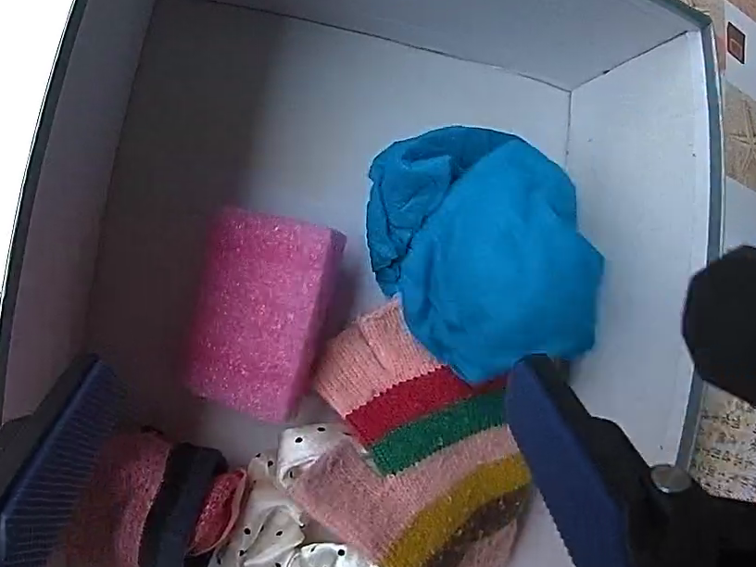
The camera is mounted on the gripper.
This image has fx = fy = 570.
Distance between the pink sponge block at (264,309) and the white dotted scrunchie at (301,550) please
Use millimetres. 94 millimetres
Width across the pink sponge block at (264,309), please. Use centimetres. 4.6 centimetres
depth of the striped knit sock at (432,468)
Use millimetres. 175 millimetres
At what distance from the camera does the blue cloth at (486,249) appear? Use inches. 6.8 inches
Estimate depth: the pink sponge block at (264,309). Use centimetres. 19.4 centimetres
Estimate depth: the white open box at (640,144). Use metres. 0.197 metres
